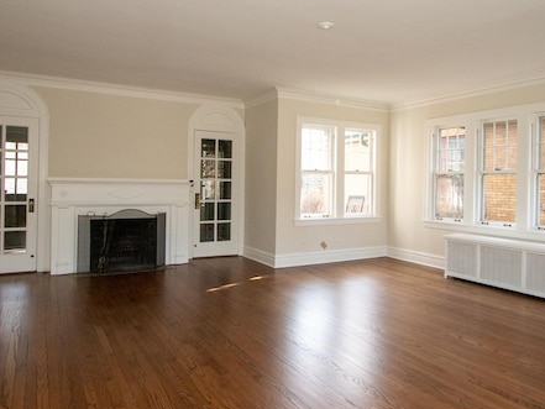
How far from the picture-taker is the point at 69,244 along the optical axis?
646 centimetres

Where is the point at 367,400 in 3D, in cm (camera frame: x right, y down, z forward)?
(56, 115, 273)

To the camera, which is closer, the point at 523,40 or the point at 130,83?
the point at 523,40

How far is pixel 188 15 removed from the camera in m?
3.81

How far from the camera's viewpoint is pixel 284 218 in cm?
684

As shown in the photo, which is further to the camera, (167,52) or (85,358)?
(167,52)

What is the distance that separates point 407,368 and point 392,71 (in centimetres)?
350

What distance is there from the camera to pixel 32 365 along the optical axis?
338cm

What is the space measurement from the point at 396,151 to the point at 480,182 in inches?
65.0

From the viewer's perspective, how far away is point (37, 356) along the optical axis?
3534 millimetres

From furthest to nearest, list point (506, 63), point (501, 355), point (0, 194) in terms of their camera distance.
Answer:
1. point (0, 194)
2. point (506, 63)
3. point (501, 355)

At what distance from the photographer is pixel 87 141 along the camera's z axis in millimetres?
6676

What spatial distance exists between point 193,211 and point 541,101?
201 inches

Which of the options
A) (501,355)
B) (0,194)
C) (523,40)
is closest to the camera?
(501,355)

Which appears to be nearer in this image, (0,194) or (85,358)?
(85,358)

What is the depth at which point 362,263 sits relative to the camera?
7060 millimetres

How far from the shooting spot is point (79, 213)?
652 centimetres

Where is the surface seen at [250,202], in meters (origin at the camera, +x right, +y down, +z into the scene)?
(-0.34, -0.05, 7.55)

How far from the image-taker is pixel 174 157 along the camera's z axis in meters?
7.23

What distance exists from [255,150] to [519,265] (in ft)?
13.6

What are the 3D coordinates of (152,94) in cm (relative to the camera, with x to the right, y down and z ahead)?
(-176, -164, 700)

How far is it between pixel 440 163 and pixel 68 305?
5192 mm

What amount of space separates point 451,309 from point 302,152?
328 cm
